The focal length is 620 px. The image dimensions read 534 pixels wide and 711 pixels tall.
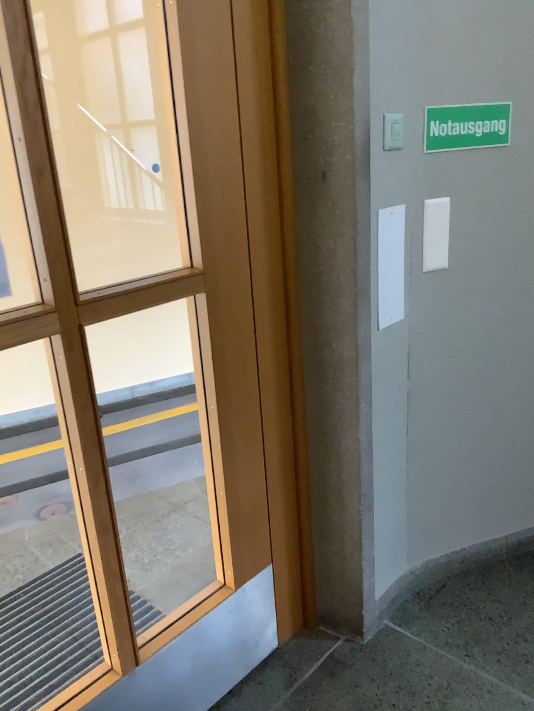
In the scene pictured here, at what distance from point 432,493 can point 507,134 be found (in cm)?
116

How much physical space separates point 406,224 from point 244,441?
756 mm

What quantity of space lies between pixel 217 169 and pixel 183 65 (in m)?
0.23

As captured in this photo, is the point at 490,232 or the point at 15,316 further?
the point at 490,232

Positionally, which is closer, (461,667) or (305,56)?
(305,56)

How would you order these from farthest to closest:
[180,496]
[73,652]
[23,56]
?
[180,496], [73,652], [23,56]

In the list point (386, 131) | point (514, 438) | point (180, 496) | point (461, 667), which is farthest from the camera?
point (180, 496)

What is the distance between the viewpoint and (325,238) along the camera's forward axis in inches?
61.3

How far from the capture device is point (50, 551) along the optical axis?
2467mm

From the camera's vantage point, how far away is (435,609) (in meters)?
2.03

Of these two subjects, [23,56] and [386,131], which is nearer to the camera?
[23,56]

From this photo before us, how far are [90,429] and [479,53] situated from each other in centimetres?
142

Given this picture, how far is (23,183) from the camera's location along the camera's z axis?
3.61 ft

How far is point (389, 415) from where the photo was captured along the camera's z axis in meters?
1.89

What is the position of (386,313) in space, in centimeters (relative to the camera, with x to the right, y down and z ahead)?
(34, -12, 177)

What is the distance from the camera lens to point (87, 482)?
133cm

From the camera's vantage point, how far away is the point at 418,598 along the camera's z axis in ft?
6.82

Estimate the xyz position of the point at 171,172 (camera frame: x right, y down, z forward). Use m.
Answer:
(-0.21, -0.40, 1.33)

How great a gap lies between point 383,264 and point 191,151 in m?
0.65

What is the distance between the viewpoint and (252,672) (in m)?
1.86

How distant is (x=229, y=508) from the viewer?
5.44ft

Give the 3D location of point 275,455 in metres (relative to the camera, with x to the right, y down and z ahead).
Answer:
(0.03, 0.28, 1.75)

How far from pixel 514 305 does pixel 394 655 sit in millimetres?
1144
